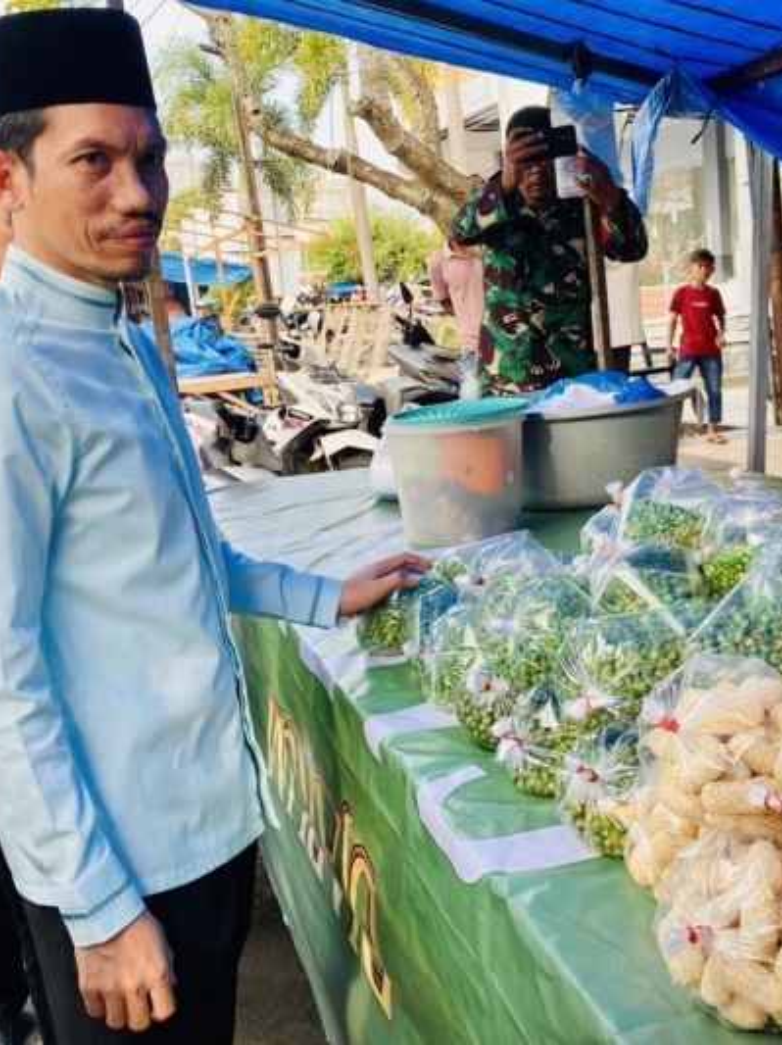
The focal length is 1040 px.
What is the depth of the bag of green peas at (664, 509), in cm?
196.3
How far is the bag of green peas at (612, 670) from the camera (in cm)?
140.3
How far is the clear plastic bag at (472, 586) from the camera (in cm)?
188.5
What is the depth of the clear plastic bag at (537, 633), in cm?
161.2
